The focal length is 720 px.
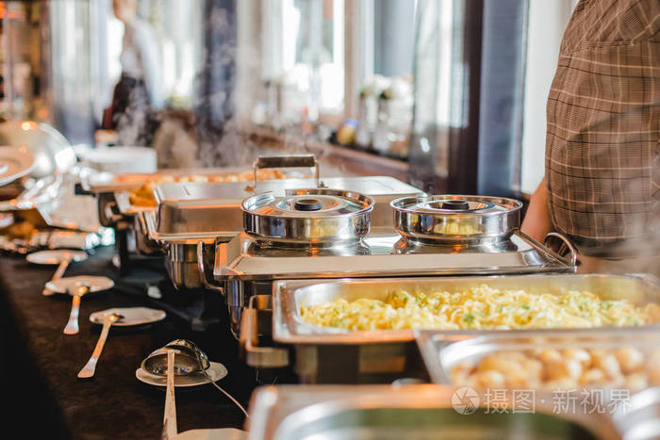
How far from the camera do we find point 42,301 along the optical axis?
6.68 feet

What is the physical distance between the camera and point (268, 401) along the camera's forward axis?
76 centimetres

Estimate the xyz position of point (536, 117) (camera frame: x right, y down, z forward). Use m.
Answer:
(0.71, -0.35, 2.47)

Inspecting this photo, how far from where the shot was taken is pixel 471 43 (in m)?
2.48

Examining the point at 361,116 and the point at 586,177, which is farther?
the point at 361,116

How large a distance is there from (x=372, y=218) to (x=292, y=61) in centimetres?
395

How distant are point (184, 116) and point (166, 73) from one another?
143 centimetres

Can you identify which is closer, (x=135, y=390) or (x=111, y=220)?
(x=135, y=390)

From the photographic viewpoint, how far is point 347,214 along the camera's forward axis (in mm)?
1403

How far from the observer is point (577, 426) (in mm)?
722

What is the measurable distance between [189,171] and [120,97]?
2856mm

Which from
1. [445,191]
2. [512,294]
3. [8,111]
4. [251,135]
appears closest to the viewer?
[512,294]

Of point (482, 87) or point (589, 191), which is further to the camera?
point (482, 87)

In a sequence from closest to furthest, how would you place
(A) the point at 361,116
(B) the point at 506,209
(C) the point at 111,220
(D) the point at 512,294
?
1. (D) the point at 512,294
2. (B) the point at 506,209
3. (C) the point at 111,220
4. (A) the point at 361,116

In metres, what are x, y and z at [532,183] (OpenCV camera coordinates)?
(0.71, -0.13, 2.53)

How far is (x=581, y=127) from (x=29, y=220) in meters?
2.20

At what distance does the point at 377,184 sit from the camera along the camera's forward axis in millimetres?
1942

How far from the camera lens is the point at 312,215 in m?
1.40

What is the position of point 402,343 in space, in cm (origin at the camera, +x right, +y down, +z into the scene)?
(9, 16, 94)

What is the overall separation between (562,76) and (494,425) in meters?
1.14

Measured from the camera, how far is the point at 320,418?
2.43 ft

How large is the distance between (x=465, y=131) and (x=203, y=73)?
3.35 meters

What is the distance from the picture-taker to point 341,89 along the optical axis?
462 centimetres
